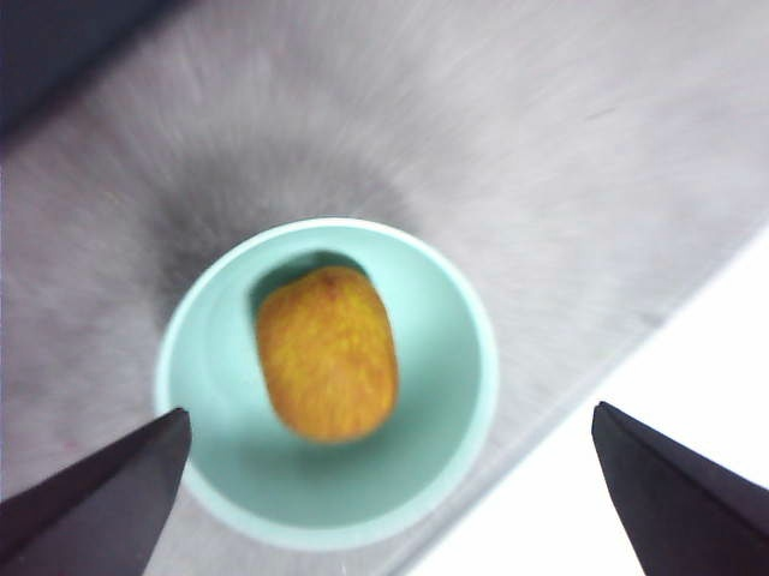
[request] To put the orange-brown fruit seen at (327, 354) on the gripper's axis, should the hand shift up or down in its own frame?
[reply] You'd move down.
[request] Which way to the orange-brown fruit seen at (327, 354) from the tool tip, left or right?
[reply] Should be left.
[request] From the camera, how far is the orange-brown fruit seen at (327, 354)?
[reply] The depth is 20.4 cm.
